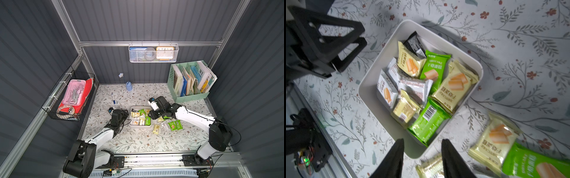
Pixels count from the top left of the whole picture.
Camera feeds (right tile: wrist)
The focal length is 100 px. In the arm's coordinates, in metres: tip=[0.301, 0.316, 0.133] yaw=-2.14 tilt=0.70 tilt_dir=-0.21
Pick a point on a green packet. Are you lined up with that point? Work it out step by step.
Green packet: at (427, 121)
Spot straight below the gripper: (438, 126)
Offset right in the picture: about -0.019 m
Offset up in the picture: about 0.008 m
Picture right, in the arm's axes = (cos(yaw), sin(yaw)) = (cos(-2.14), sin(-2.14)) = (-0.539, -0.842)
Picture up, in the arm's axes = (-sin(yaw), cos(yaw)) = (0.842, -0.539)
Move = offset right * picture right + offset up * picture up = -0.019 * (-0.539, -0.842) + 0.008 * (0.842, -0.539) = (0.017, 0.012) m
Goal = tip + move = (0.301, 0.316) + (0.017, 0.012) = (0.318, 0.328) m
Length of the move = sqrt(0.017^2 + 0.012^2) = 0.021 m
Lined up (within 0.02 m)? 0.021 >= 0.02, so no
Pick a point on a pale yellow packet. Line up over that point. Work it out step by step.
Pale yellow packet: at (496, 138)
Spot straight below the gripper: (438, 126)
Offset right in the picture: about 0.096 m
Offset up in the picture: about -0.016 m
Picture right, in the arm's axes = (cos(yaw), sin(yaw)) = (cos(-2.14), sin(-2.14)) = (-0.539, -0.842)
Picture up, in the arm's axes = (-sin(yaw), cos(yaw)) = (0.842, -0.539)
Move = offset right * picture right + offset up * picture up = 0.096 * (-0.539, -0.842) + (-0.016) * (0.842, -0.539) = (-0.065, -0.072) m
Goal = tip + move = (0.301, 0.316) + (-0.065, -0.072) = (0.236, 0.244) m
Length of the move = sqrt((-0.065)^2 + (-0.072)^2) = 0.097 m
Lined up before moving (within 0.02 m)? 0.097 >= 0.02, so no
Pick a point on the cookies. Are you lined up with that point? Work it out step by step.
Cookies: at (416, 89)
Spot straight below the gripper: (438, 126)
Offset right in the picture: about -0.040 m
Offset up in the picture: about 0.064 m
Picture right, in the arm's axes = (cos(yaw), sin(yaw)) = (cos(-2.14), sin(-2.14)) = (-0.539, -0.842)
Picture up, in the arm's axes = (-sin(yaw), cos(yaw)) = (0.842, -0.539)
Move = offset right * picture right + offset up * picture up = -0.040 * (-0.539, -0.842) + 0.064 * (0.842, -0.539) = (0.075, -0.001) m
Goal = tip + move = (0.301, 0.316) + (0.075, -0.001) = (0.376, 0.315) m
Length of the move = sqrt(0.075^2 + (-0.001)^2) = 0.075 m
Lined up (within 0.02 m)? 0.075 >= 0.02, so no
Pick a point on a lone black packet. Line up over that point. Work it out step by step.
Lone black packet: at (414, 43)
Spot straight below the gripper: (438, 126)
Offset right in the picture: about -0.053 m
Offset up in the picture: about 0.168 m
Picture right, in the arm's axes = (cos(yaw), sin(yaw)) = (cos(-2.14), sin(-2.14)) = (-0.539, -0.842)
Picture up, in the arm's axes = (-sin(yaw), cos(yaw)) = (0.842, -0.539)
Move = offset right * picture right + offset up * picture up = -0.053 * (-0.539, -0.842) + 0.168 * (0.842, -0.539) = (0.170, -0.046) m
Goal = tip + move = (0.301, 0.316) + (0.170, -0.046) = (0.471, 0.270) m
Length of the move = sqrt(0.170^2 + (-0.046)^2) = 0.176 m
Lined up before moving (within 0.02 m)? 0.176 >= 0.02, so no
